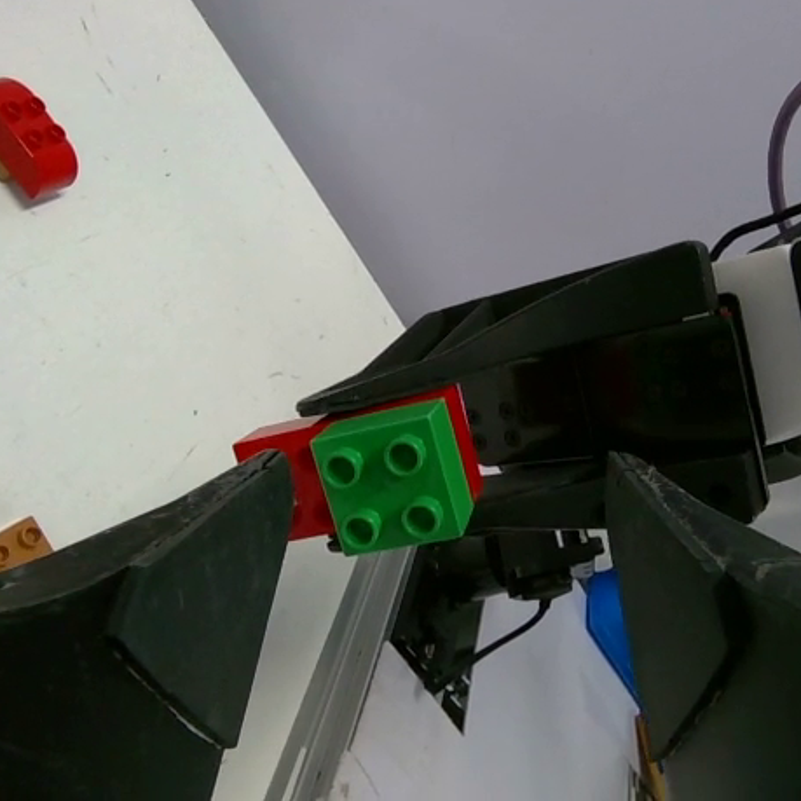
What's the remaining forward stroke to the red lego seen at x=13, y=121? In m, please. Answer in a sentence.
Along the gripper's pointing direction, the red lego seen at x=13, y=121 lies ahead of the fingertips by 0.25 metres.
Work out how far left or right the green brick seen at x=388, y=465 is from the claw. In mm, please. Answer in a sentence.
To be in line with the green brick seen at x=388, y=465, the fingertips should slide 14 millimetres to the left.
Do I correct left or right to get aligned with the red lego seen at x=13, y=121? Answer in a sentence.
For alignment with the red lego seen at x=13, y=121, the direction of travel is left.
